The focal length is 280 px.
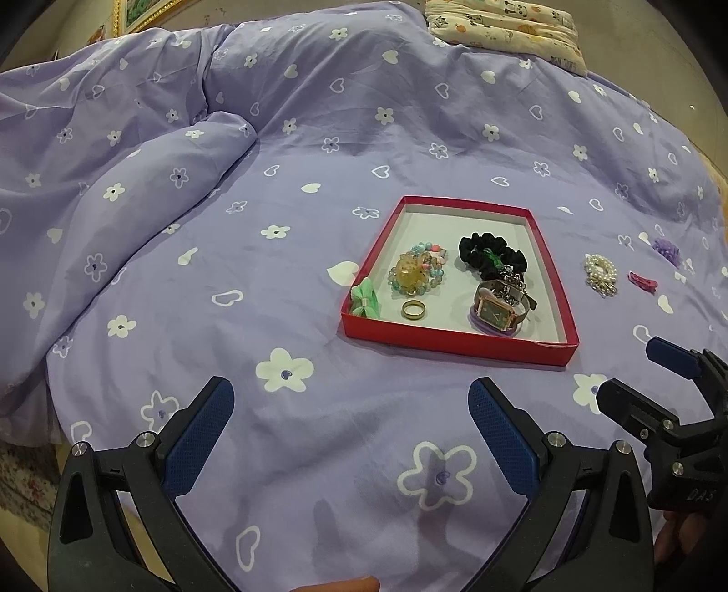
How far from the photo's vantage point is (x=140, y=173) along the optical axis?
0.38 metres

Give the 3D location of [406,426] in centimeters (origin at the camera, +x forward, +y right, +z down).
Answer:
(14.9, 3.2, 7.3)

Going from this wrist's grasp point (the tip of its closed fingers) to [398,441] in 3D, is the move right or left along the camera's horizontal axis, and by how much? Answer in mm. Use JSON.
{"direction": "right", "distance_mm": 27}

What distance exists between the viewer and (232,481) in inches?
5.94

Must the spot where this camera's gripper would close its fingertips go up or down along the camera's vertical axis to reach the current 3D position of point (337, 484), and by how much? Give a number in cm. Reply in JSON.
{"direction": "down", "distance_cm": 6.9}

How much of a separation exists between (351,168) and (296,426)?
508 millimetres

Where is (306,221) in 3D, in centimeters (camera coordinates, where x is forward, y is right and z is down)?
(41.7, -6.9, -12.0)

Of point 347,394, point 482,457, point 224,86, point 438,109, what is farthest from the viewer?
point 224,86

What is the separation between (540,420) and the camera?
0.14 metres

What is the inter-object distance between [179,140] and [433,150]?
551 millimetres

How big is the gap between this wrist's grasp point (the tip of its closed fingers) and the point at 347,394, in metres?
0.07

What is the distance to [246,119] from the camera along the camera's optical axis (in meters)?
0.61

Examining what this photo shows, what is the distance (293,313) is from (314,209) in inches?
9.35

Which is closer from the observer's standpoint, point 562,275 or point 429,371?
point 429,371

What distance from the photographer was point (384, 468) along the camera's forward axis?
0.13 meters

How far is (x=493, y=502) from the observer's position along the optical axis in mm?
108

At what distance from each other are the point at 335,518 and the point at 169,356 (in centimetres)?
21.3

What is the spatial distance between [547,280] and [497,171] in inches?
13.20

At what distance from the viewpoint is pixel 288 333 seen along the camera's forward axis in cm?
24.3

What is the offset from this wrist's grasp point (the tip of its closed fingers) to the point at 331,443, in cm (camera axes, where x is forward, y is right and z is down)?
(2.5, -1.2, 5.2)

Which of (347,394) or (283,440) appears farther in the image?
(347,394)

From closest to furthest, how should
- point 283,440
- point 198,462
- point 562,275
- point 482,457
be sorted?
point 198,462, point 482,457, point 283,440, point 562,275

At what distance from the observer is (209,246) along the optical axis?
38.3 cm

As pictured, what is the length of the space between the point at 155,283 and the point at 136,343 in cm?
11.1

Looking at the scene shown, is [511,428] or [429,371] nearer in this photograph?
[511,428]

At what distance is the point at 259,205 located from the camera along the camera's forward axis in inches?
18.58

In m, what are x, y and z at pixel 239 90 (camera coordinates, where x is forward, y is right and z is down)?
(0.560, -0.302, -0.567)
